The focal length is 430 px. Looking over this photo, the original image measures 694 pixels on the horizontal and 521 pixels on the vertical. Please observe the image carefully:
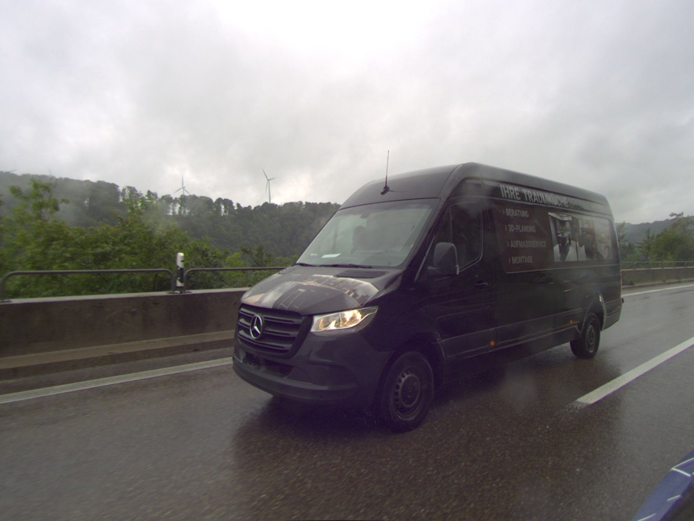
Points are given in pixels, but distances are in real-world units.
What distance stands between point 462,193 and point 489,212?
0.50 meters

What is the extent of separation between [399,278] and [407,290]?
0.12 metres

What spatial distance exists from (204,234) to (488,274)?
13.4 m

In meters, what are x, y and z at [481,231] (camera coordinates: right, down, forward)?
(1.52, -0.31, 4.87)

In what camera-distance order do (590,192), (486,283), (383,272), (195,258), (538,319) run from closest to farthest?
(383,272), (486,283), (538,319), (590,192), (195,258)

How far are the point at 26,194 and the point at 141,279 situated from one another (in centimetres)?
809

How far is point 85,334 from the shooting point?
628 centimetres

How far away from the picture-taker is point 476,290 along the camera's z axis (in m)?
4.34

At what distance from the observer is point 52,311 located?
238 inches

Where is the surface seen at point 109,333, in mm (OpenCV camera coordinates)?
(-3593, 1063, 6465)

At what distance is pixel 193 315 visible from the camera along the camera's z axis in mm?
7345

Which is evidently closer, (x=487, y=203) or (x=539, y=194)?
(x=487, y=203)

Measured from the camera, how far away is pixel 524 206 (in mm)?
5318

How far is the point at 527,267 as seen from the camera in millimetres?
5190

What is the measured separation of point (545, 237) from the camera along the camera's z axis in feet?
18.3

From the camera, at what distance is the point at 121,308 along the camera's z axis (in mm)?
6595

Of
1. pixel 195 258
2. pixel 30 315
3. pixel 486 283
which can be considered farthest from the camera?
pixel 195 258

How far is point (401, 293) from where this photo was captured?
3807 millimetres

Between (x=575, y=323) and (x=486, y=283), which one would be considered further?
(x=575, y=323)

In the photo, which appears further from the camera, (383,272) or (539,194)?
(539,194)

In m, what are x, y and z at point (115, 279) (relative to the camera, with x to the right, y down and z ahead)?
(-6.07, 0.48, 11.18)

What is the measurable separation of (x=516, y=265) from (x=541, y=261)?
1.89 feet

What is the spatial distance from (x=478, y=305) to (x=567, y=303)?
8.39ft
